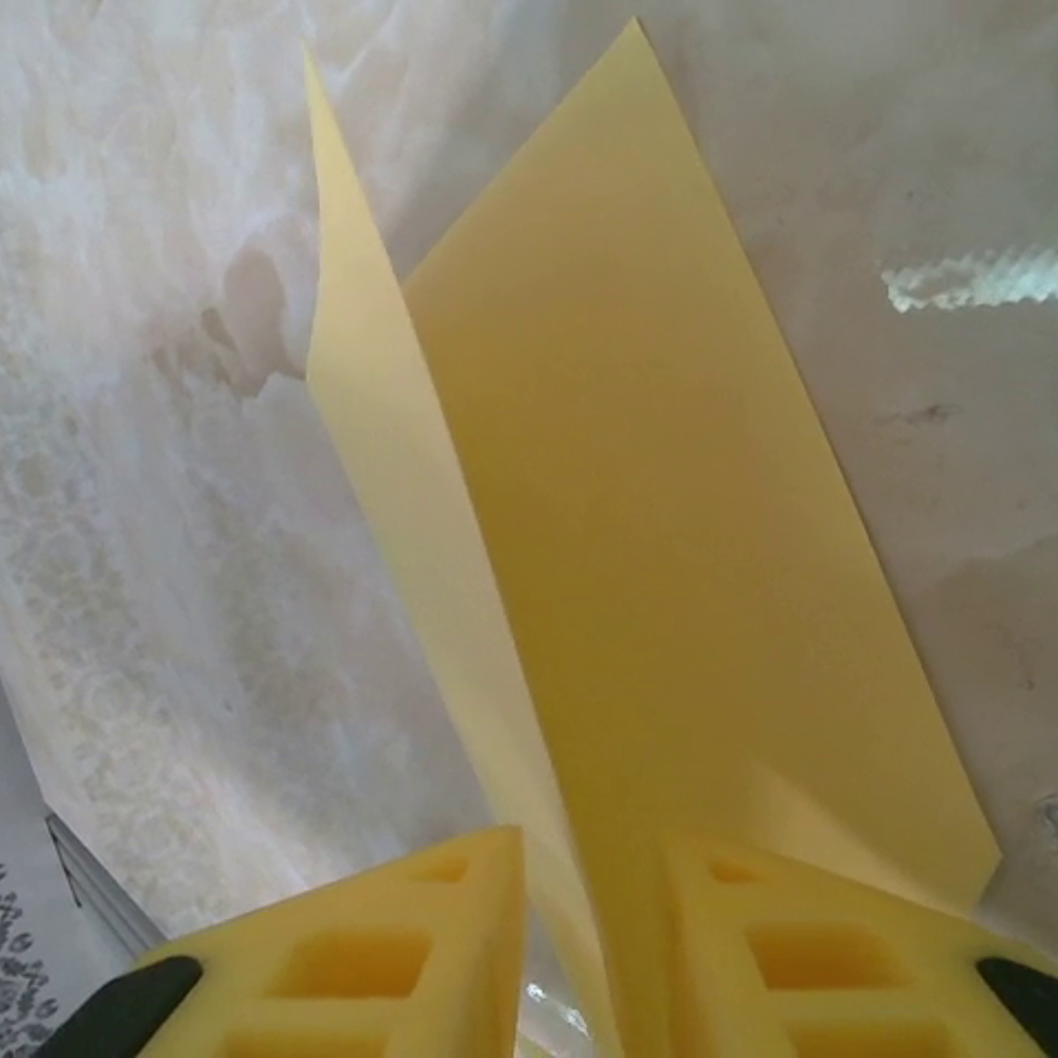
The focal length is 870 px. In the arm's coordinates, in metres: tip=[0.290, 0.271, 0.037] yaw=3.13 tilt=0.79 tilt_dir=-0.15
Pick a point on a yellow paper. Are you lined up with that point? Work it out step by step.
Yellow paper: pixel (721, 677)
Going straight down, the gripper lands at: (733, 766)
Error right in the picture ≈ -0.002 m
Error up in the picture ≈ 0.012 m
Picture right, in the arm's axes = (cos(yaw), sin(yaw)) = (cos(3.13), sin(3.13)) = (-1.000, 0.012)
Picture up, in the arm's axes = (-sin(yaw), cos(yaw)) = (-0.012, -1.000)
Move = error right × picture right + error up × picture up = -0.002 × (-1.000, 0.012) + 0.012 × (-0.012, -1.000) = (0.002, -0.012) m
Target = tip + move = (0.290, 0.271) + (0.002, -0.012) = (0.292, 0.259) m
Length of the move = √(0.002² + (-0.012)²) = 0.012 m
Lined up (within 0.02 m)? 0.012 < 0.02, so yes
